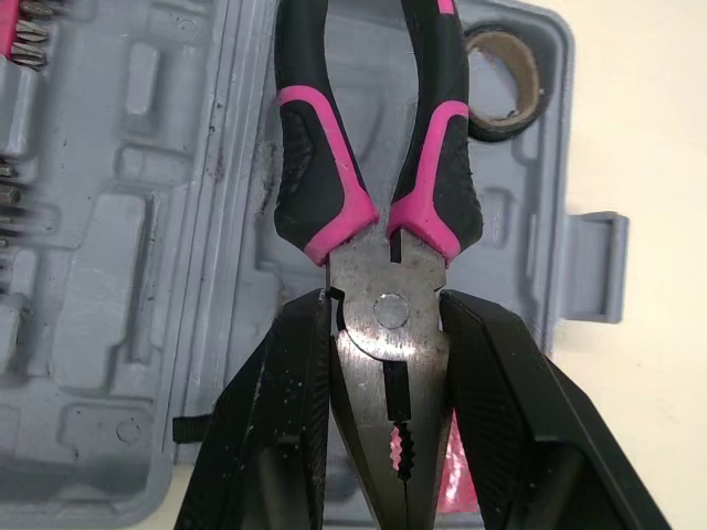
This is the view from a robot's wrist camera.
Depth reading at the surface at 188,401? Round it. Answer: Approx. 5 inches.
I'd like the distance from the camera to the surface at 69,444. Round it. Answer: Approx. 5 inches.
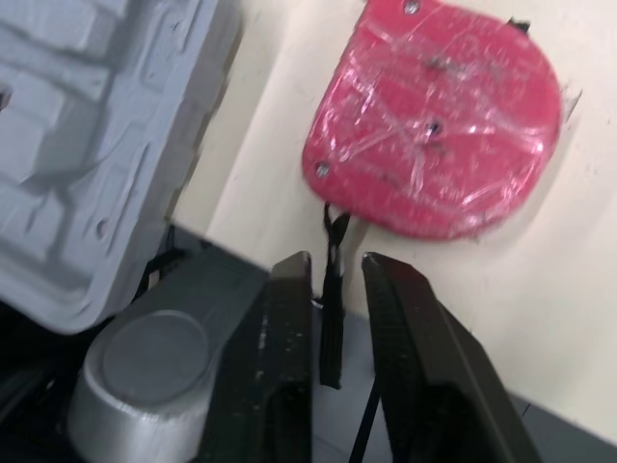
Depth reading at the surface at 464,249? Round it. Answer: Approx. 4 inches.
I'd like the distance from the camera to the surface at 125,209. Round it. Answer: Approx. 4 inches.
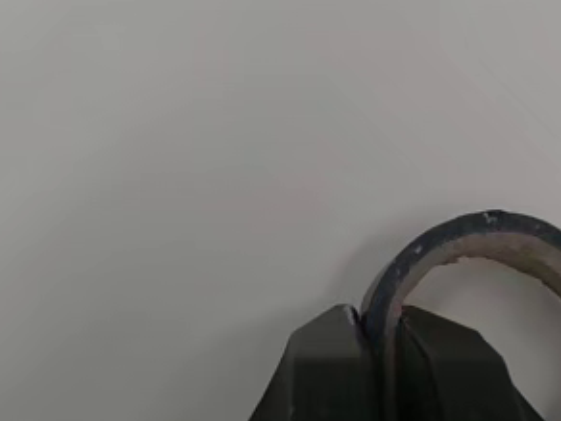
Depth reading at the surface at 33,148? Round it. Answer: Approx. 4 inches.
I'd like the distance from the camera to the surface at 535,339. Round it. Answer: Approx. 4 inches.
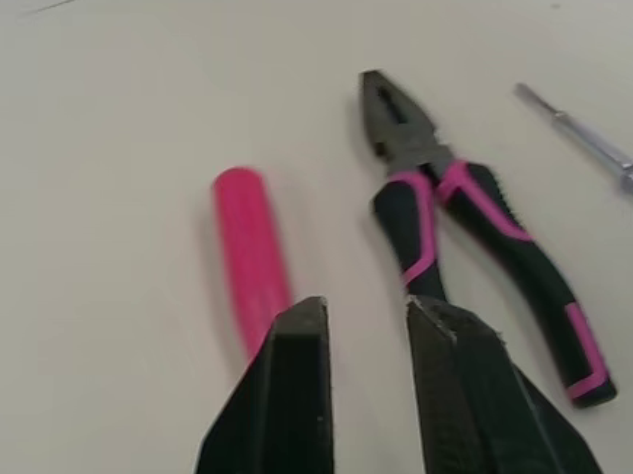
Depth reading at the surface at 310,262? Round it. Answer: Approx. 8 inches.
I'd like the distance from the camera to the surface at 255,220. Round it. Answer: Approx. 8 inches.
